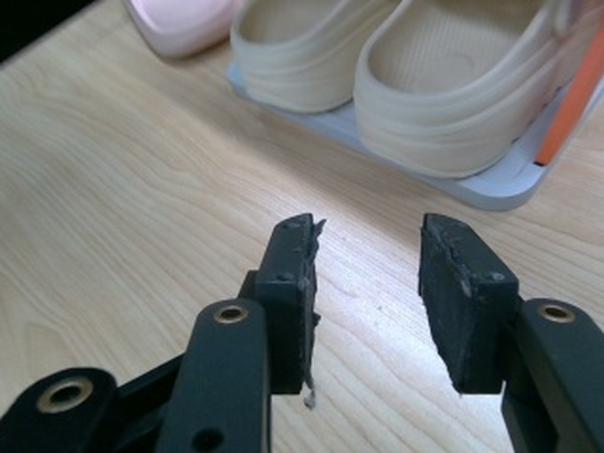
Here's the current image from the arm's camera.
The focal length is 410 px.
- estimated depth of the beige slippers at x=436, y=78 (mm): 215
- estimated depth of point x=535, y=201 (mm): 203
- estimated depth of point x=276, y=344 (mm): 78
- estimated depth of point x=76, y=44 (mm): 443
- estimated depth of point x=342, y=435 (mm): 171
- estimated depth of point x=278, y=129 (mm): 287
